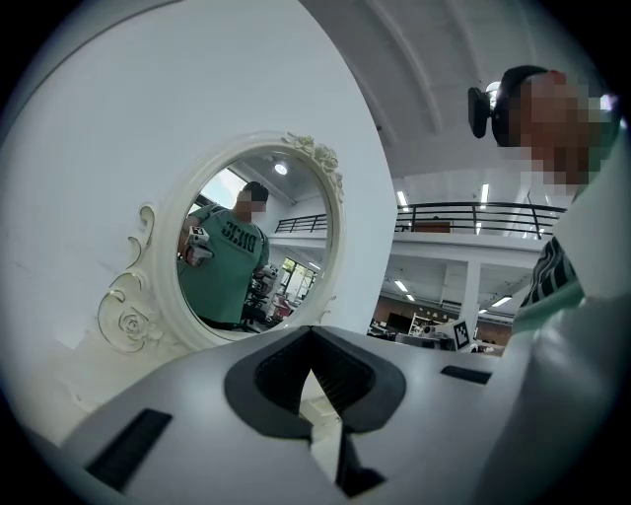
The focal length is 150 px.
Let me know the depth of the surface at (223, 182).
approximately 0.294 metres

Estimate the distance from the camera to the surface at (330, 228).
approximately 0.551 metres

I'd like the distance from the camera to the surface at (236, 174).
approximately 0.314 metres

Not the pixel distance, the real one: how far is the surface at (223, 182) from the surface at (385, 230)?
approximately 0.992 metres

